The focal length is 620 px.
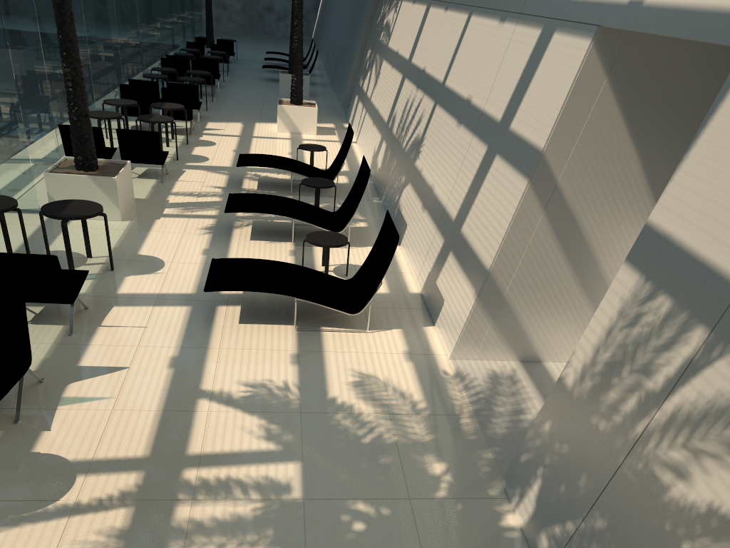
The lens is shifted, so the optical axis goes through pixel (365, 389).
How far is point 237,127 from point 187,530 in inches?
548

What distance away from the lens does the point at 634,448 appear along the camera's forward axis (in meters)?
3.67

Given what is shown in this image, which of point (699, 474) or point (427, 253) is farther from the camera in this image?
point (427, 253)

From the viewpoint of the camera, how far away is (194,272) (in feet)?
26.4

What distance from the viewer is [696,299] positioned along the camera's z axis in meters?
3.44

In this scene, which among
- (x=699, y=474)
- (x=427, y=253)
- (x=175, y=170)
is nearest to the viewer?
(x=699, y=474)

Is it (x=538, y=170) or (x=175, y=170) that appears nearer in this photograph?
(x=538, y=170)

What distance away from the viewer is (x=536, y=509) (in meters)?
4.53

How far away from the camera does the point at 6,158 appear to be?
8.91 meters

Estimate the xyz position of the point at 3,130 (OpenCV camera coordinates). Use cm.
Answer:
(-507, -363, 871)

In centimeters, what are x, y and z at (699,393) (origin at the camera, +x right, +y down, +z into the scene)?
(177, 2, 328)

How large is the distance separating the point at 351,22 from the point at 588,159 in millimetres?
19776

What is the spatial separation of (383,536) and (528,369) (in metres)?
3.05

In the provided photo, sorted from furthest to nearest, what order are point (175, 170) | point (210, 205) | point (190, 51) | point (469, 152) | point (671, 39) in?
point (190, 51), point (175, 170), point (210, 205), point (469, 152), point (671, 39)

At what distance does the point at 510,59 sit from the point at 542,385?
11.8 ft

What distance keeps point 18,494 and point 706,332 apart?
4.61 m

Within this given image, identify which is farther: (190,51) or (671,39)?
(190,51)

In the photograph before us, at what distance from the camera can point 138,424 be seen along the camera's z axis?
17.4ft

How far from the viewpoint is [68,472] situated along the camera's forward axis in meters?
4.74

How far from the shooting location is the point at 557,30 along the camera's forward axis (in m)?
5.84

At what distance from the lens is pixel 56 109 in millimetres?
11150

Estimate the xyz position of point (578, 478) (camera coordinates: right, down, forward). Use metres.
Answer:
(1.42, 0.59, 4.13)

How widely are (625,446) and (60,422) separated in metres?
4.38
